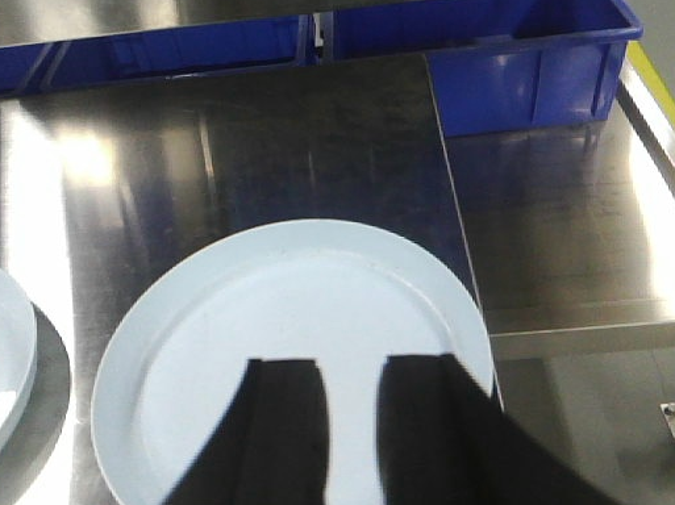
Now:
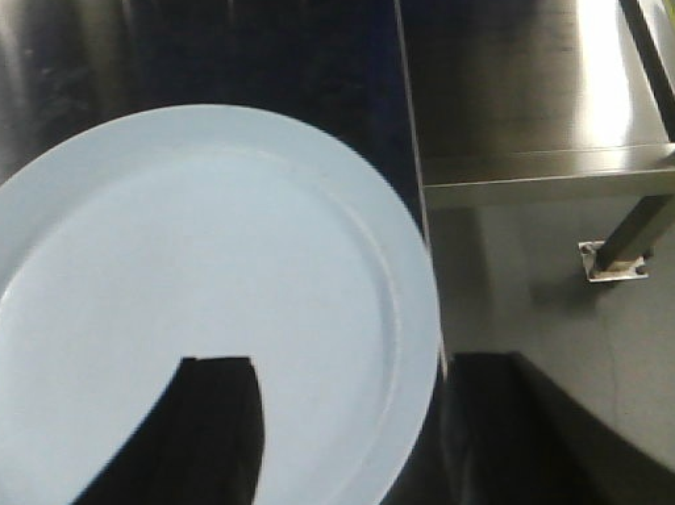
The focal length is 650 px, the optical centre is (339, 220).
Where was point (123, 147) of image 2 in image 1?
[246, 253]
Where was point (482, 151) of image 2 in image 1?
[545, 304]
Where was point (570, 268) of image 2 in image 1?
[657, 435]
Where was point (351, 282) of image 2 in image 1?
[421, 343]
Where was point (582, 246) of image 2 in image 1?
[664, 408]
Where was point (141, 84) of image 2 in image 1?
[257, 215]
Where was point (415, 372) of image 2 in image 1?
hidden
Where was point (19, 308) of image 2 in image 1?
[168, 367]
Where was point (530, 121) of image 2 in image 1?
[589, 276]
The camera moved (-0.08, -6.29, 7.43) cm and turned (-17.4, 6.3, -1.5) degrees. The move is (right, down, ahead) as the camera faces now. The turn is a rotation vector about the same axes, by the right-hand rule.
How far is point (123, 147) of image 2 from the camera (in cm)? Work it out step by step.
Same point in image 1: (246, 253)
Lens distortion: small
Without the rotation = (246, 253) rotated by (17.4, -6.3, 1.5) degrees = (169, 47)
Disparity in y = 47 − 147 = -100 px
Pixels from centre = 47 − 220 = -173 px
Depth = (focal length × move down − pixels from centre × move ahead) / disparity = (650 × (-6.29) − (-173) × 7.43) / (-100) = (-4088.5 − (-1285.39)) / (-100) = -2803.11 / (-100) = 28.0 cm
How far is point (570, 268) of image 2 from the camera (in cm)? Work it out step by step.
Same point in image 1: (657, 435)
Lens distortion: small
Without the rotation = (657, 435) rotated by (17.4, -6.3, 1.5) degrees = (556, 232)
Disparity in y = 232 − 268 = -36 px
Pixels from centre = 232 − 220 = 12 px
Depth = (focal length × move down − pixels from centre × move ahead) / disparity = (650 × (-6.29) − 12 × 7.43) / (-36) = (-4088.5 − 89.16) / (-36) = -4177.66 / (-36) = 116.0 cm
